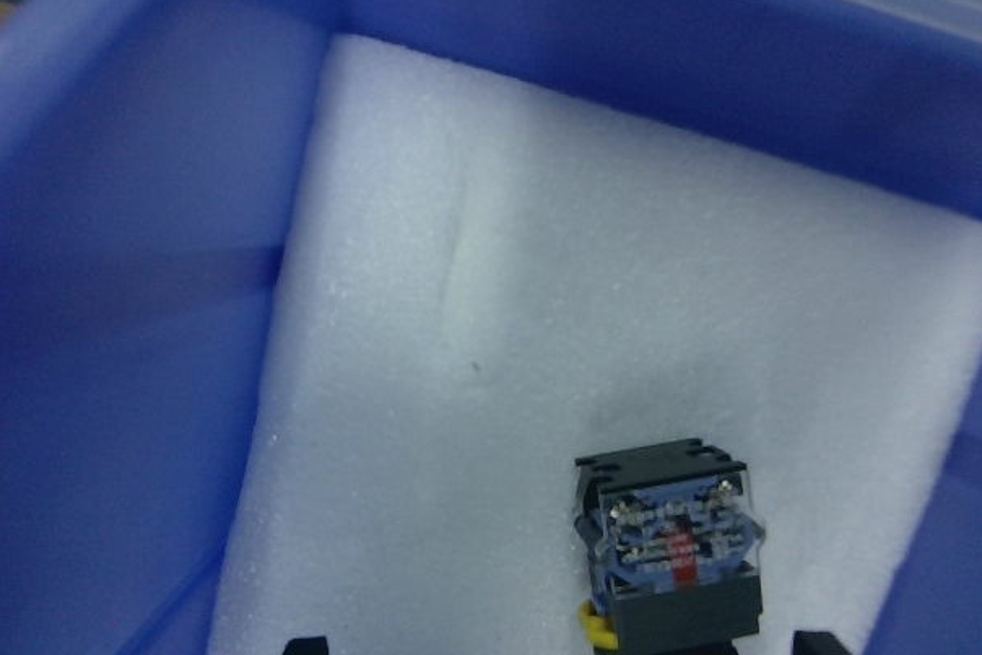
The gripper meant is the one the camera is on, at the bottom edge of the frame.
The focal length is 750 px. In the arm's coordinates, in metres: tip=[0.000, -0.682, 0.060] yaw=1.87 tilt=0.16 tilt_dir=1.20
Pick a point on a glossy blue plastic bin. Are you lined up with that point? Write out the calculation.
Glossy blue plastic bin: at (142, 116)
Going straight down, the gripper lands at: (516, 547)
Gap right in the picture ≈ -0.066 m
Gap up in the picture ≈ 0.108 m
Picture right, in the arm's axes = (cos(yaw), sin(yaw)) = (cos(1.87), sin(1.87)) = (-0.295, 0.956)
Picture up, in the arm's axes = (-sin(yaw), cos(yaw)) = (-0.956, -0.295)
Move = gap right · picture right + gap up · picture up = -0.066 · (-0.295, 0.956) + 0.108 · (-0.956, -0.295) = (-0.084, -0.095) m
New position = tip + move = (0.000, -0.682) + (-0.084, -0.095) = (-0.084, -0.777) m
Distance to move = √((-0.084)² + (-0.095)²) = 0.127 m
Lined up (within 0.02 m)? 0.127 ≥ 0.02, so no
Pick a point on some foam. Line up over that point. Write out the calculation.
Foam: at (535, 278)
Going straight down, the gripper lands at: (516, 547)
Gap right in the picture ≈ 0.007 m
Gap up in the picture ≈ 0.075 m
Picture right, in the arm's axes = (cos(yaw), sin(yaw)) = (cos(1.87), sin(1.87)) = (-0.295, 0.956)
Picture up, in the arm's axes = (-sin(yaw), cos(yaw)) = (-0.956, -0.295)
Move = gap right · picture right + gap up · picture up = 0.007 · (-0.295, 0.956) + 0.075 · (-0.956, -0.295) = (-0.074, -0.015) m
New position = tip + move = (0.000, -0.682) + (-0.074, -0.015) = (-0.074, -0.697) m
Distance to move = √((-0.074)² + (-0.015)²) = 0.076 m
Lined up before moving (within 0.02 m)? 0.076 ≥ 0.02, so no
